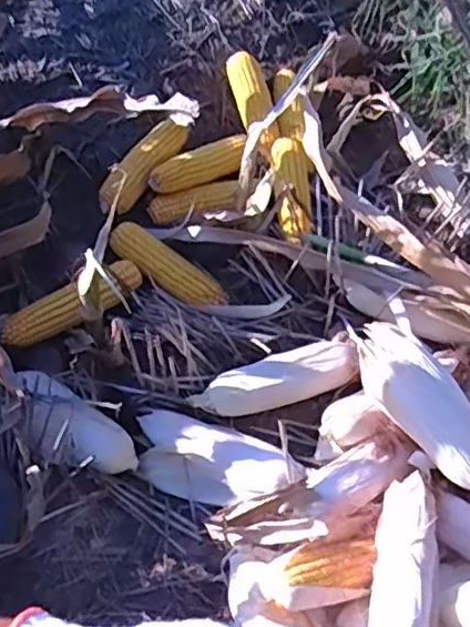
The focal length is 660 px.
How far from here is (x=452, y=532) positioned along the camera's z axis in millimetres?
754

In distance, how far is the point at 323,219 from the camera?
3.176 ft

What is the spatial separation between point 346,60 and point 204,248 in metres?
0.442

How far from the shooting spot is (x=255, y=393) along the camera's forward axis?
2.617ft

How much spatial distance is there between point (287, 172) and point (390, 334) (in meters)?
0.325

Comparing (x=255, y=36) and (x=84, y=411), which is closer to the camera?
(x=84, y=411)

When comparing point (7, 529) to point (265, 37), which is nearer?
point (7, 529)

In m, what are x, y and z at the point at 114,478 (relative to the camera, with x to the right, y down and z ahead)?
(-0.144, 0.197, 0.776)

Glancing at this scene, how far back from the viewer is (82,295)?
2.512 ft

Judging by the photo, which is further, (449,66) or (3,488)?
(449,66)

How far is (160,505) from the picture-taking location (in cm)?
78.3

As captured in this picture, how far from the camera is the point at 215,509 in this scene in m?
0.777

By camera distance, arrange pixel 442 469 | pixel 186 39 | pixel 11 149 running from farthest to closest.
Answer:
pixel 186 39
pixel 11 149
pixel 442 469

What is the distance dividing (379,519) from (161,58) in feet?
2.484

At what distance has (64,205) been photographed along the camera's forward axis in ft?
3.181

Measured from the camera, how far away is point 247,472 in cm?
76.8

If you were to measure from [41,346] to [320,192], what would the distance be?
0.445m

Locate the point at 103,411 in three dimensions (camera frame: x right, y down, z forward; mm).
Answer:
(-157, 117, 780)

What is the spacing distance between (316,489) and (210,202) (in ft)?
1.387

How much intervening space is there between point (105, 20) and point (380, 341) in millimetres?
706

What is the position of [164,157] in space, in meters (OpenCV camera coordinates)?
(-0.104, -0.229, 0.975)

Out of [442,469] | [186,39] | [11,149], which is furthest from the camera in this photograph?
[186,39]

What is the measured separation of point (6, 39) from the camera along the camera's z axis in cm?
100.7
